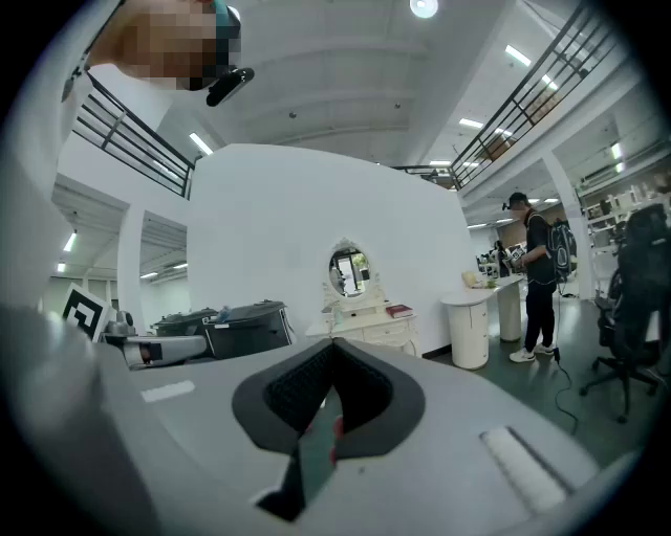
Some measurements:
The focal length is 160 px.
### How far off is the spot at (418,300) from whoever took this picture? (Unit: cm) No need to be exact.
166 centimeters, roughly.

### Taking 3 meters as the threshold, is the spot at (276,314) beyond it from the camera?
no

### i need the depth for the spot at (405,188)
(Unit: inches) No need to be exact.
Roughly 72 inches.

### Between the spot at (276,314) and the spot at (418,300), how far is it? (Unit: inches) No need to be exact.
roughly 59 inches

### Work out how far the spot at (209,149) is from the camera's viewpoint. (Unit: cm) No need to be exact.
294 centimeters or so.

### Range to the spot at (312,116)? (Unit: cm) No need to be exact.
I'd estimate 353 centimeters.

